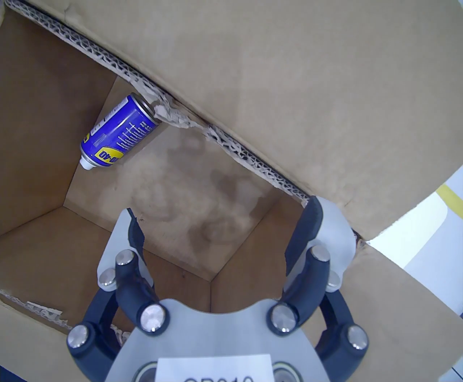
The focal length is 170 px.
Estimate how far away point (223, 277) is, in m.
0.317
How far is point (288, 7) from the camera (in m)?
0.083
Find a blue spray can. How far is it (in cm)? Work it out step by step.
Position in the image: (131, 121)
Endpoints: (102, 120), (128, 150)
Size in pixels = sqrt((128 - 102)^2 + (150 - 120)^2) = 40 px
Physical size ≈ 4.5 cm
Depth = focal length * physical size / size in pixels = 170 * 4.5 / 40 = 19.1 cm
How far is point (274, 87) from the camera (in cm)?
10.2
